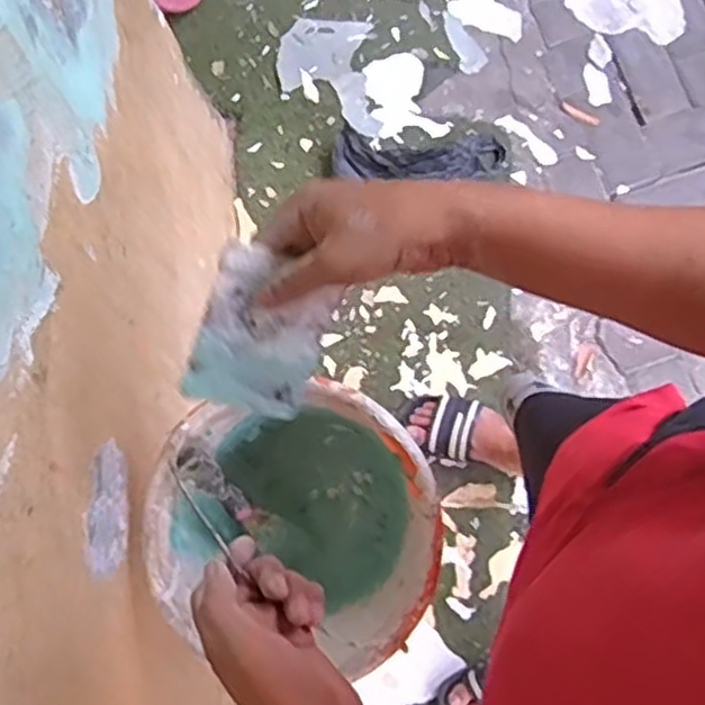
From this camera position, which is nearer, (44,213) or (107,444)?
(44,213)

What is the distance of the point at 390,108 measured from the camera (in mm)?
1486

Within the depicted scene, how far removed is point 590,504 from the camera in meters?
0.57

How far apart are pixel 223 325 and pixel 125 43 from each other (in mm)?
500

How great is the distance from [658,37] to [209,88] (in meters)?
0.89

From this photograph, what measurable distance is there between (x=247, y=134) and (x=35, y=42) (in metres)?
0.90

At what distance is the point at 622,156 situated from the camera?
1.50 meters

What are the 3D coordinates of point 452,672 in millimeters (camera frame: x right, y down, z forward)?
(169, 544, 1440)

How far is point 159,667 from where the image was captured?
2.534 ft

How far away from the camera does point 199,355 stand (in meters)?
0.50

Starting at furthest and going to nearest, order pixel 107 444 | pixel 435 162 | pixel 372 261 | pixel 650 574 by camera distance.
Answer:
pixel 435 162 > pixel 107 444 > pixel 372 261 > pixel 650 574

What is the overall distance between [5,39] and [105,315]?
25.3cm

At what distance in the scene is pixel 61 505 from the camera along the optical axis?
0.56m

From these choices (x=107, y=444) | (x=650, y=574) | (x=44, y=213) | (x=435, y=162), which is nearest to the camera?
(x=650, y=574)

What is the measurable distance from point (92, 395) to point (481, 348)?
0.92 m

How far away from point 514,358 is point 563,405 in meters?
0.58

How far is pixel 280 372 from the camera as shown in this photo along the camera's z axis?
520mm

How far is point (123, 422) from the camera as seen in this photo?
72.2 cm

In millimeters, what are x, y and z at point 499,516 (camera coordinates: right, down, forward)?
(257, 283, 1448)

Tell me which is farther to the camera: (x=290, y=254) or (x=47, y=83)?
(x=47, y=83)

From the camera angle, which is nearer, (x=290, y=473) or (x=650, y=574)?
(x=650, y=574)

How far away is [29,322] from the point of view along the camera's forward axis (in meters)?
0.53

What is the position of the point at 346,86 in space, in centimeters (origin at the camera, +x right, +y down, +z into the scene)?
(-1.1, -51.2, 147.3)
